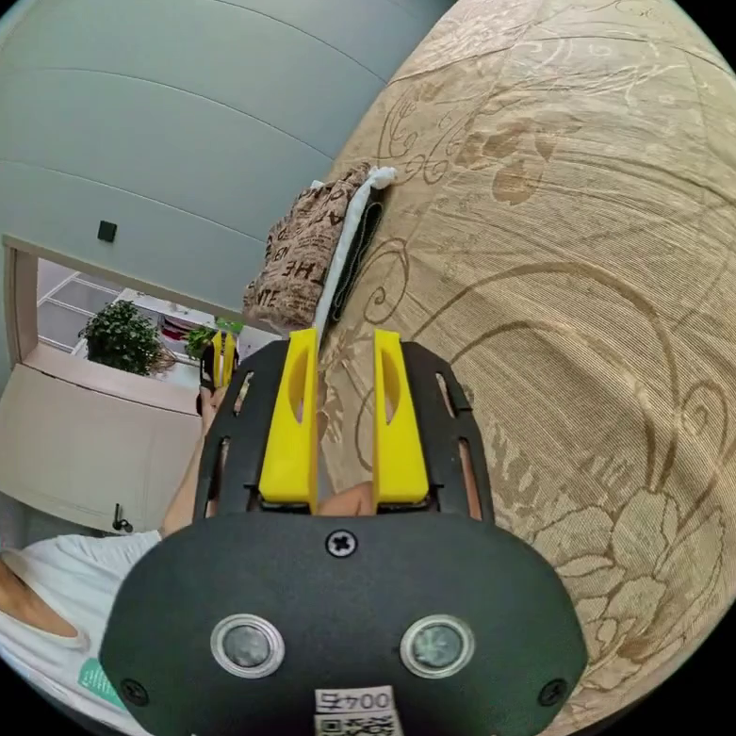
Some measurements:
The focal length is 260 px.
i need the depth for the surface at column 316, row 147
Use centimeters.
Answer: approx. 101.0 cm
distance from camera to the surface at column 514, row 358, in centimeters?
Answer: approx. 22.8 cm
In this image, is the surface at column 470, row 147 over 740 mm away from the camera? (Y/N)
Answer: N
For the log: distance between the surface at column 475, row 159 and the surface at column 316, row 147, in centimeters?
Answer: approx. 114.2 cm
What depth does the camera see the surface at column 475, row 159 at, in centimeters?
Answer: approx. 29.1 cm
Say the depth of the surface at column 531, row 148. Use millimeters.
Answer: approx. 221 mm
